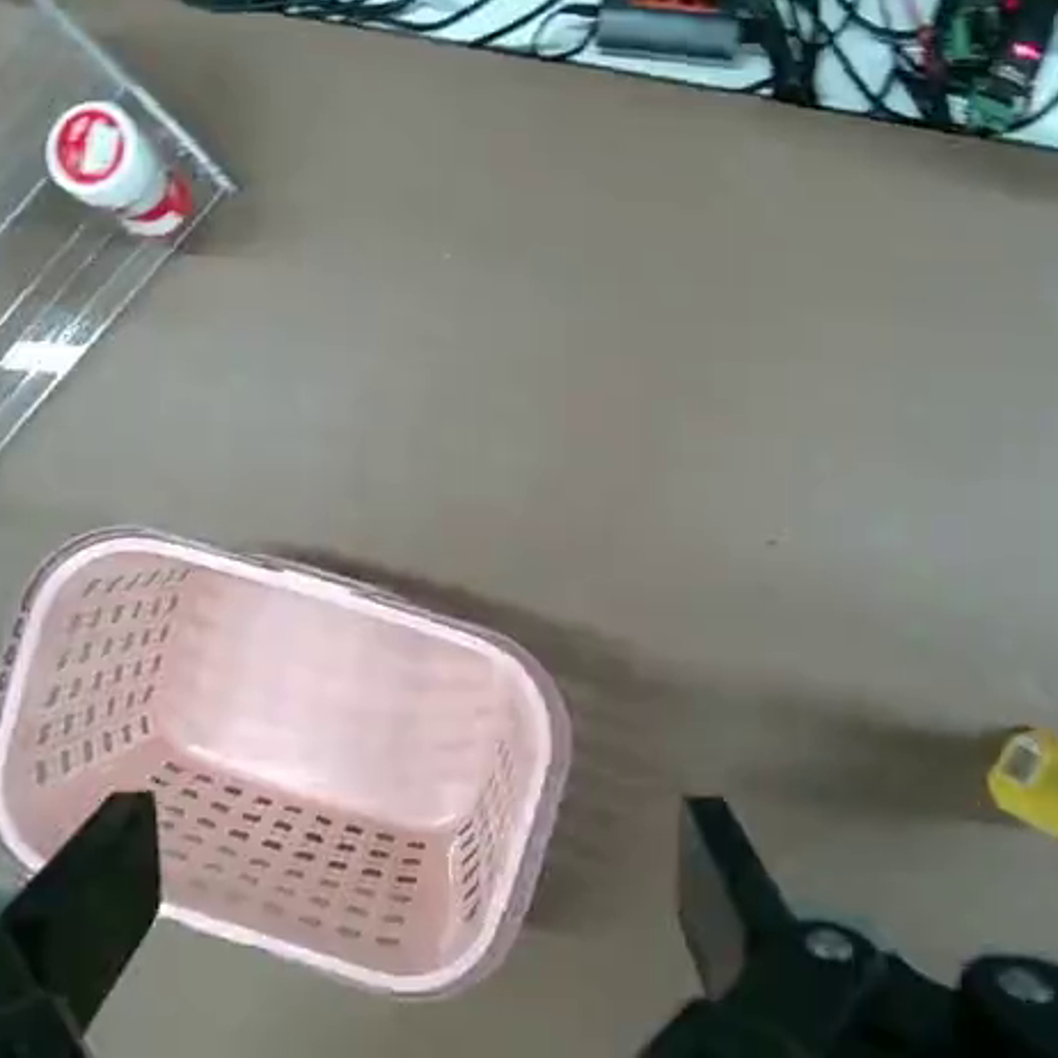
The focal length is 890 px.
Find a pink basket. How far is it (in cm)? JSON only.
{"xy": [353, 754], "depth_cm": 62.3}
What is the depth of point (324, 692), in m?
0.623
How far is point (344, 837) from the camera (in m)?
0.589
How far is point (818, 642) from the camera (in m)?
0.616
